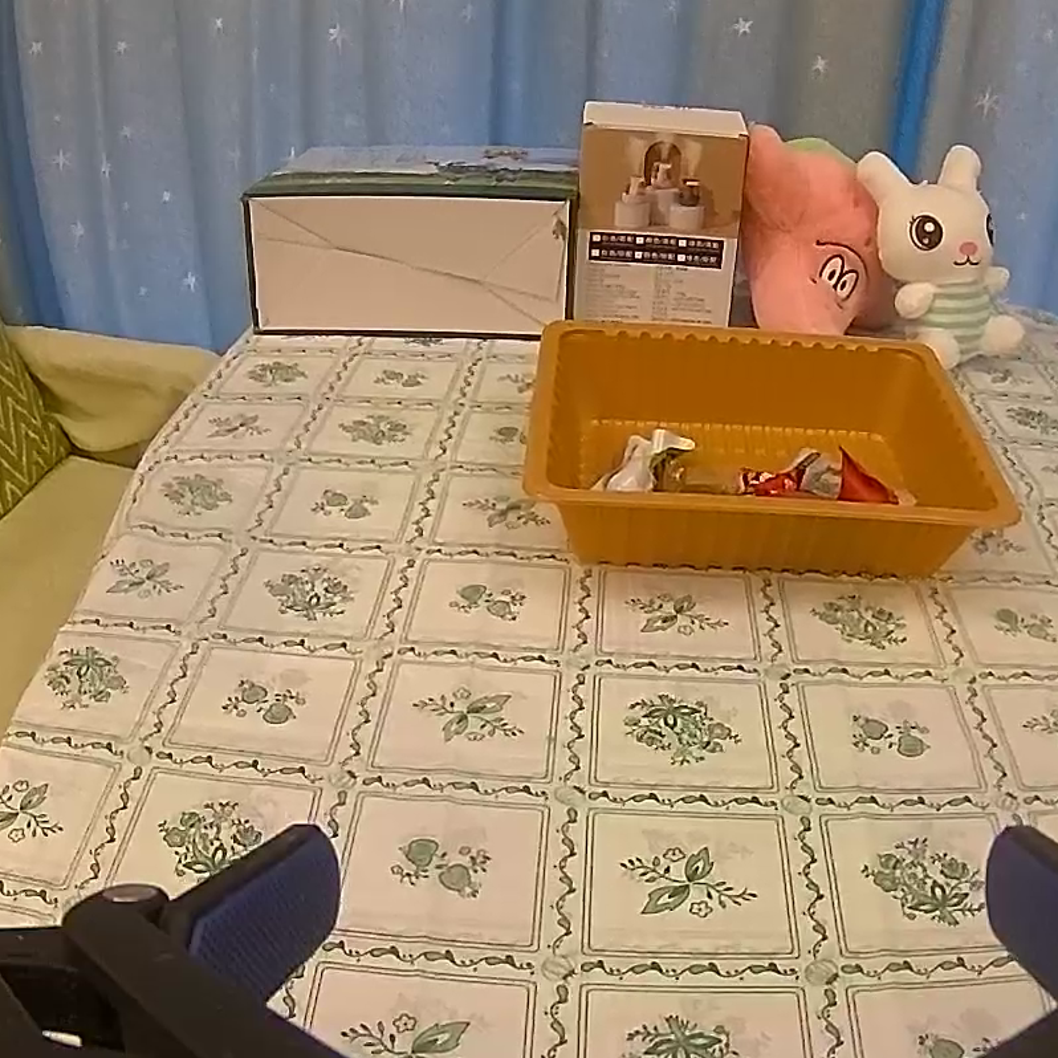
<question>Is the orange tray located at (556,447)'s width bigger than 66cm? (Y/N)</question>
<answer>N</answer>
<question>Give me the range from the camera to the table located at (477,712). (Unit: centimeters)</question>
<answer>About 46.3cm from the camera.</answer>
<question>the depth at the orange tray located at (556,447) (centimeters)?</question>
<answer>The depth is 56.7cm.</answer>
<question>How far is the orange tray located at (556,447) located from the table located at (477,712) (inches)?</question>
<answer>~7.0in</answer>
